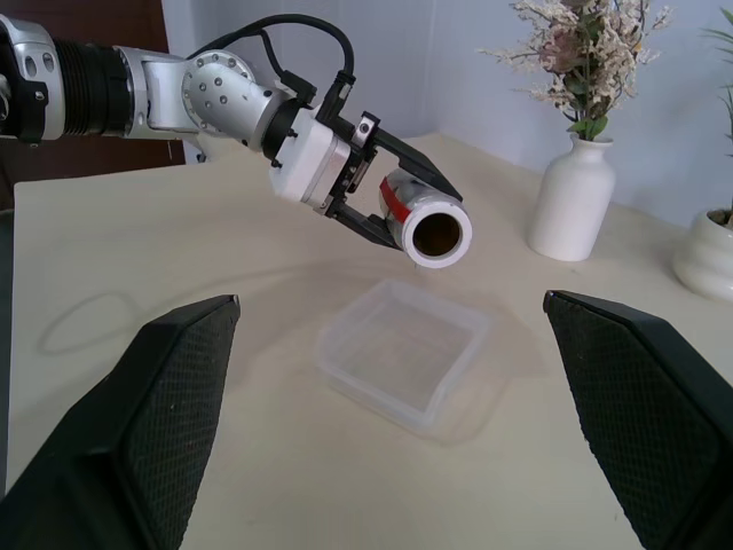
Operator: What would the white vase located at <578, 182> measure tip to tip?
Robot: 14.0 centimetres.
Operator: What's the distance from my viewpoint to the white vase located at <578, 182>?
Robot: 51.5 centimetres.
